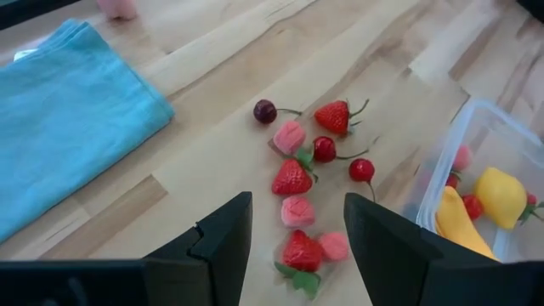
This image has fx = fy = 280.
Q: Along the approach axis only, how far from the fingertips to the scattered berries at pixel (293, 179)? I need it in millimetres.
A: 119 millimeters.
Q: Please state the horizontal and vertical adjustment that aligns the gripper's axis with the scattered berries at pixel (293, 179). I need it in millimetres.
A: 6 millimeters to the right / 44 millimeters down.
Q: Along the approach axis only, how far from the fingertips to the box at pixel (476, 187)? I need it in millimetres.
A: 168 millimeters.
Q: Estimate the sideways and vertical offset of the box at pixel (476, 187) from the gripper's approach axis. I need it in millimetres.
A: 206 millimeters to the right / 75 millimeters down.
